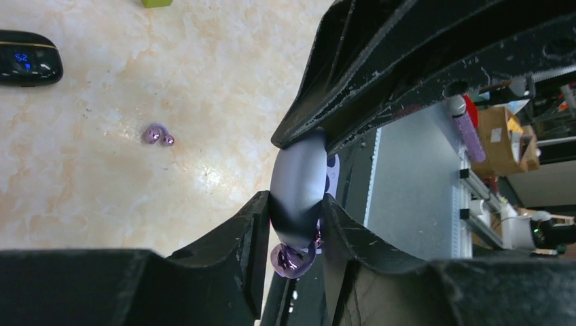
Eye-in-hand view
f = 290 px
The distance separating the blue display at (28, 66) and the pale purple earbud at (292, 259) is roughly ten inches.
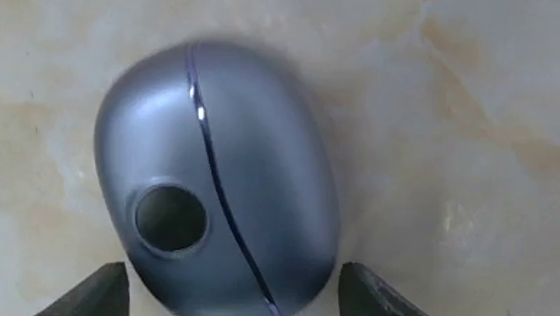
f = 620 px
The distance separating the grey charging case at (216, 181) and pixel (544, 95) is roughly three inches.
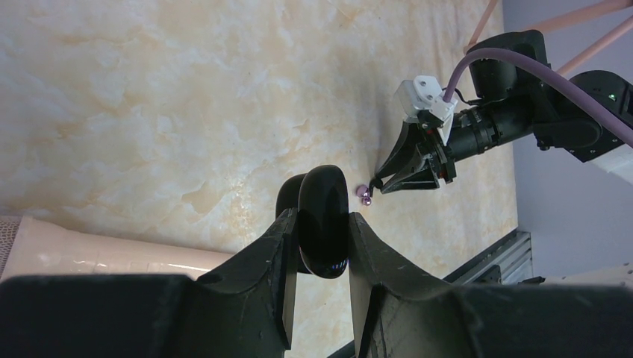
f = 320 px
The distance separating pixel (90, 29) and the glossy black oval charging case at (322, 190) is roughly ten inches.
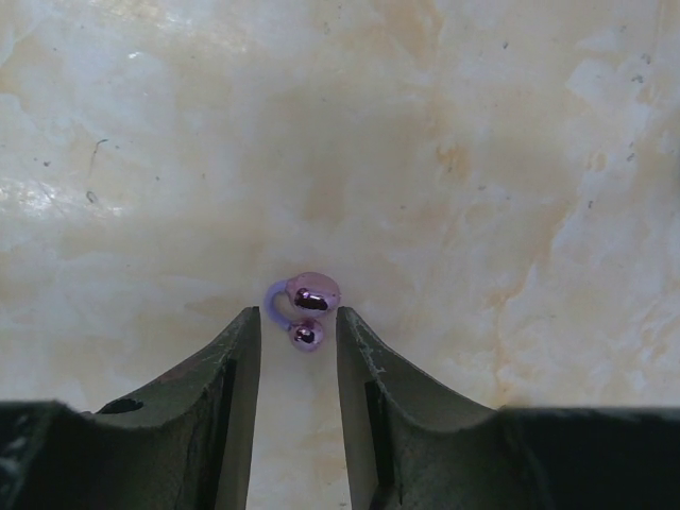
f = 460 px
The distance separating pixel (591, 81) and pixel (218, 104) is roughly five inches.
